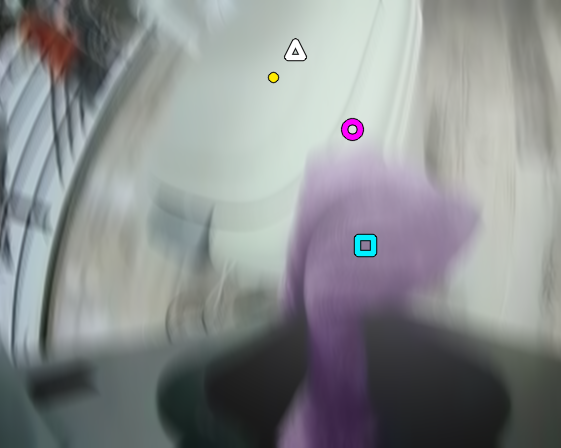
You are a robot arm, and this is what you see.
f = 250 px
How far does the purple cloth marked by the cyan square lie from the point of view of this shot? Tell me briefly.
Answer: I'd estimate 102 millimetres.
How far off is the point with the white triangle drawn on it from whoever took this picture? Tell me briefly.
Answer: It's about 137 millimetres away.
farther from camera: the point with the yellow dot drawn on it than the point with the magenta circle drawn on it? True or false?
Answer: true
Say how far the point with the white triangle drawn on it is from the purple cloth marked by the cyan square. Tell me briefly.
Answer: That's roughly 128 millimetres.
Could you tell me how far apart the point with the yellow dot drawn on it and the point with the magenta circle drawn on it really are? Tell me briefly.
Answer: I'd say 67 millimetres.
